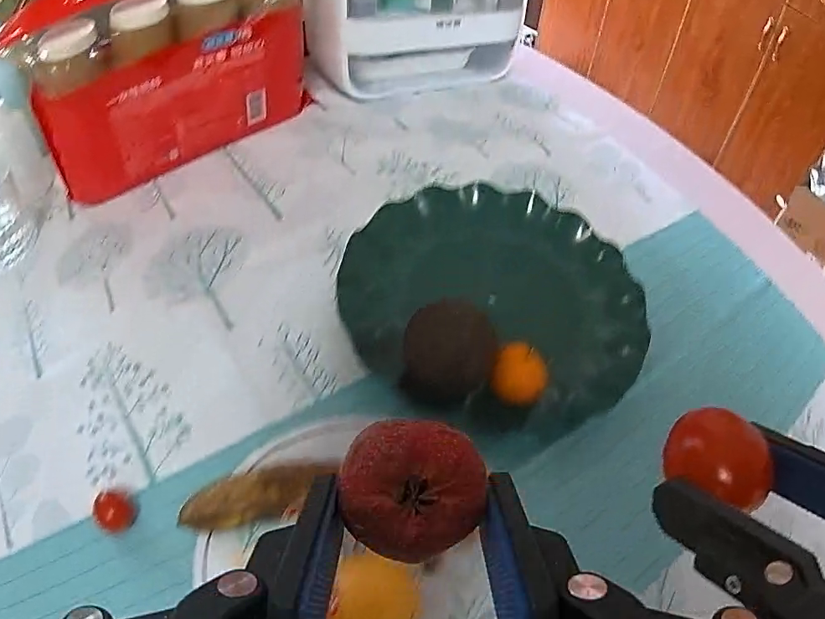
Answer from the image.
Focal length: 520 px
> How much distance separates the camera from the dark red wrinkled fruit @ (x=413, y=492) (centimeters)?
Estimated at 10.4 cm.
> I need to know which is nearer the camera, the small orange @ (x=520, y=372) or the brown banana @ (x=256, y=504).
Going with the brown banana.
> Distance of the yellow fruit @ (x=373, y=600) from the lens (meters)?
Somewhere near 0.237 m.
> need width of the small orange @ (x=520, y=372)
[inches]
About 1.5 in across.
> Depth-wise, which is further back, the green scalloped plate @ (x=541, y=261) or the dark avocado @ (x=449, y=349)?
The green scalloped plate, I'd say.
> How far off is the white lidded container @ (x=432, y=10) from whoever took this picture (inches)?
Its depth is about 19.1 in.
